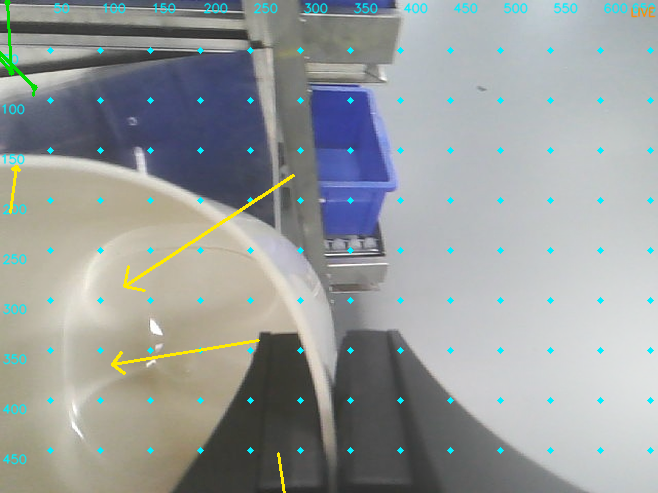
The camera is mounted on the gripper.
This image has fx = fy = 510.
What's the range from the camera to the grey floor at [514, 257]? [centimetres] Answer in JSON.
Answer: {"answer_cm": 131.5}
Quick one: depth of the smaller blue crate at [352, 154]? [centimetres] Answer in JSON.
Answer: {"answer_cm": 140.5}
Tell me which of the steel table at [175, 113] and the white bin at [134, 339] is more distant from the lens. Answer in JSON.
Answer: {"answer": "steel table"}
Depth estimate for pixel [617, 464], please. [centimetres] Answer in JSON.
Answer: {"answer_cm": 106.7}
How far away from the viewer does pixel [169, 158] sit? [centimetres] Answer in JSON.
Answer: {"answer_cm": 49.6}
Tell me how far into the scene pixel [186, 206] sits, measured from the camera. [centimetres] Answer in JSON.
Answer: {"answer_cm": 13.6}
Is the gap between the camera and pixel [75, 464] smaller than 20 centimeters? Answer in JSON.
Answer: {"answer": true}
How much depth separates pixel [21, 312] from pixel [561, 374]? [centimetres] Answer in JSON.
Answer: {"answer_cm": 102.4}
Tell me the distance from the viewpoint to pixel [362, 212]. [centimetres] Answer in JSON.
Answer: {"answer_cm": 113.6}
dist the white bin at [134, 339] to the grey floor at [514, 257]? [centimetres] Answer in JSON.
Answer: {"answer_cm": 126.7}
